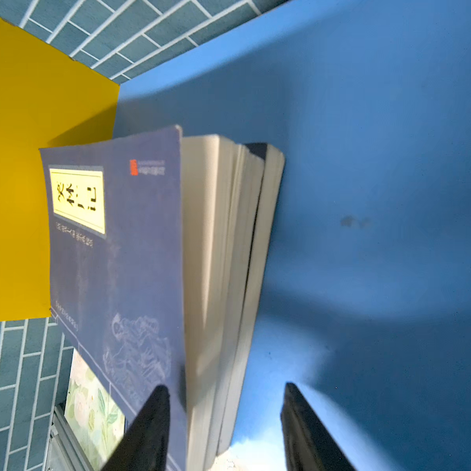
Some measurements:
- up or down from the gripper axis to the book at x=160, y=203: up
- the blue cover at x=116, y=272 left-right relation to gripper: left
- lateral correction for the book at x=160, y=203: left
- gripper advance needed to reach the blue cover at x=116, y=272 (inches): 2.0
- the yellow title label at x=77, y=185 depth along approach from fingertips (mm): 98
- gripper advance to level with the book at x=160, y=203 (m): 0.030
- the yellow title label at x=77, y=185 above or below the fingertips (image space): above
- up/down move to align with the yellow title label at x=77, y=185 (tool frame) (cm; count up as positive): 4.6
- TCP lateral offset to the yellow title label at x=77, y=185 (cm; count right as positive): -8.5
